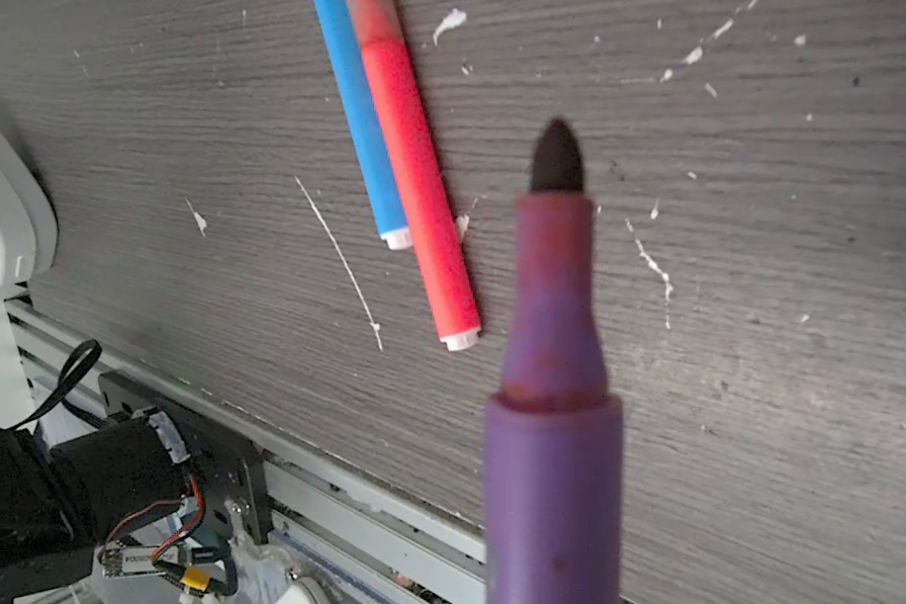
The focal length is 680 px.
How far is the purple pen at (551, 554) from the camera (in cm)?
6.7
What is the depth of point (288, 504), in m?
0.38
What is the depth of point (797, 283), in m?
0.17
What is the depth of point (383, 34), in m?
0.22
